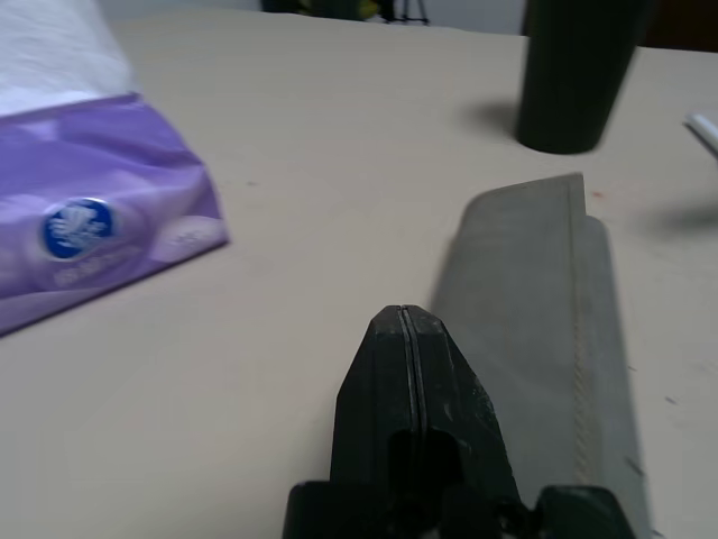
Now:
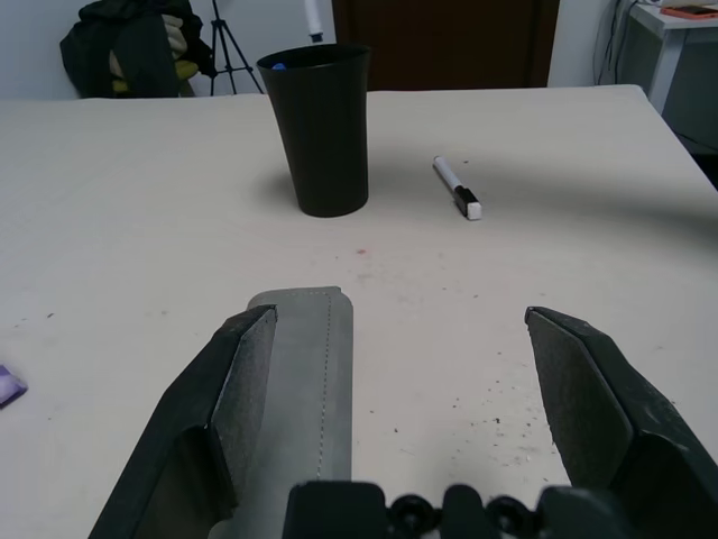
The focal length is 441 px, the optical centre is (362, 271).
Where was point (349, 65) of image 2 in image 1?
out of view
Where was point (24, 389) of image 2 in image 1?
[227, 241]
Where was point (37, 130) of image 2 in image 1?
[240, 33]
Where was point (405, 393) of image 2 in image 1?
[675, 359]
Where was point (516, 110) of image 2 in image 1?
out of view
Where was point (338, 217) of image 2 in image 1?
[560, 154]
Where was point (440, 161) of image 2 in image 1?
[702, 120]
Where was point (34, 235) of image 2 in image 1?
[236, 114]
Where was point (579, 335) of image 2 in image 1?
on the gripper
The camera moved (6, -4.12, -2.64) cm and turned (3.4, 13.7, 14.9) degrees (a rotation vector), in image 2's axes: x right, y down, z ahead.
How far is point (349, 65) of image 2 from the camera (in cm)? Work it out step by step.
Same point in image 1: out of view, so can't triangulate
Depth by eye ≈ 28.4 cm
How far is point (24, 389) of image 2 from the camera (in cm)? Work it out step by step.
Same point in image 1: (227, 241)
Lens distortion: too large to triangulate
Depth by eye ≈ 23.3 cm
